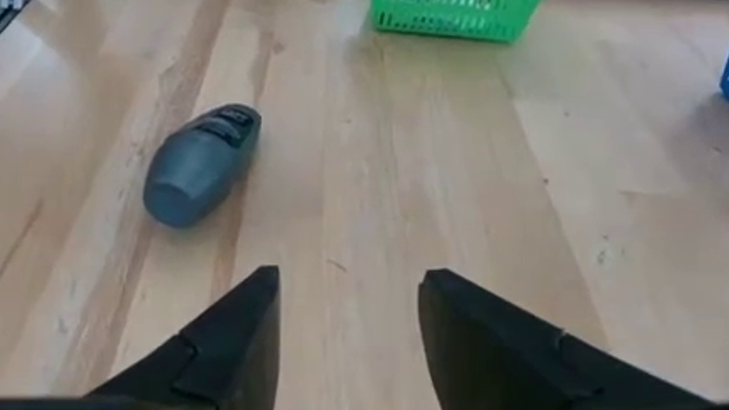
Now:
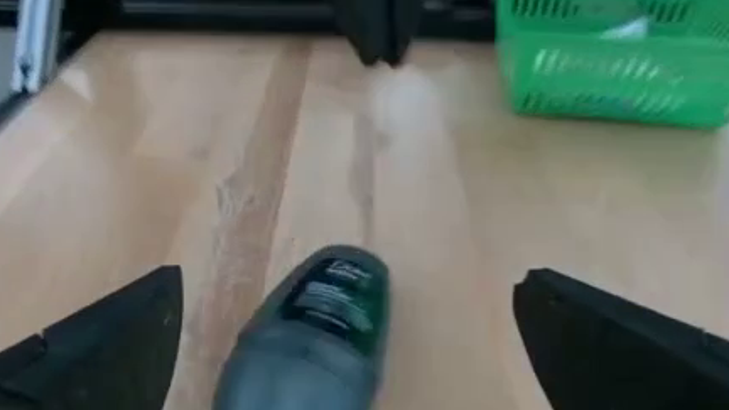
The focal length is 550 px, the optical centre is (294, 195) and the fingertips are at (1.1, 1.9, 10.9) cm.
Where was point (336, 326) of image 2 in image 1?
[221, 135]
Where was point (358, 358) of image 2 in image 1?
[231, 149]
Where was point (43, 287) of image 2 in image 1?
[39, 141]
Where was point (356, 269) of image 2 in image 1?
[239, 113]
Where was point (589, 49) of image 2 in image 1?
out of view
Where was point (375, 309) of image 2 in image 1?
[244, 131]
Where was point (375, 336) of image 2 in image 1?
[241, 141]
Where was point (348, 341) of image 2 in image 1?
[226, 142]
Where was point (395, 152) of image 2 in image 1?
[285, 56]
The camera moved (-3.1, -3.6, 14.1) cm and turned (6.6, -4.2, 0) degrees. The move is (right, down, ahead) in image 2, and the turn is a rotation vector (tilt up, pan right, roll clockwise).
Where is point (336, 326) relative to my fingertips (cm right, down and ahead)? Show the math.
Same point in image 1: (221, 135)
Lens distortion: small
Without the rotation = (221, 135) rotated by (-6.6, 4.2, 0) degrees = (262, 199)
Shift in y = 199 - 326 = -127 px
Pixels from centre = 199 - 195 = 4 px
Depth = (focal length * move down - pixels from centre * move ahead) / shift = (550 * (-3.6) - 4 * 14.1) / (-127) = (-1980 - 56.4) / (-127) = -2036.4 / (-127) = 16.0 cm
Right of the camera = (x - centre x) * depth / focal length = (336 - 294) * 16.0 / 550 = 1.2 cm
Down from the camera = (y - centre y) * depth / focal length = (326 - 195) * 16.0 / 550 = 3.8 cm
Offset = (right, down, depth) - fingertips = (1.2, 3.8, 16.0) - (1.1, 1.9, 10.9) = (0.1, 1.9, 5.1) cm
Is that point where the fingertips would close? no
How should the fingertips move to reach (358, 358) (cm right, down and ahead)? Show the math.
Same point in image 1: (231, 149)
Lens distortion: small
Without the rotation = (231, 149) rotated by (-6.6, 4.2, 0) degrees = (272, 213)
Shift in y = 213 - 358 = -145 px
Pixels from centre = 213 - 195 = 18 px
Depth = (focal length * move down - pixels from centre * move ahead) / shift = (550 * (-3.6) - 18 * 14.1) / (-145) = (-1980 - 253.8) / (-145) = -2233.8 / (-145) = 15.4 cm
Right of the camera = (x - centre x) * depth / focal length = (358 - 294) * 15.4 / 550 = 1.8 cm
Down from the camera = (y - centre y) * depth / focal length = (358 - 195) * 15.4 / 550 = 4.6 cm
Offset = (right, down, depth) - fingertips = (1.8, 4.6, 15.4) - (1.1, 1.9, 10.9) = (0.7, 2.7, 4.5) cm
Is that point where the fingertips would close? no
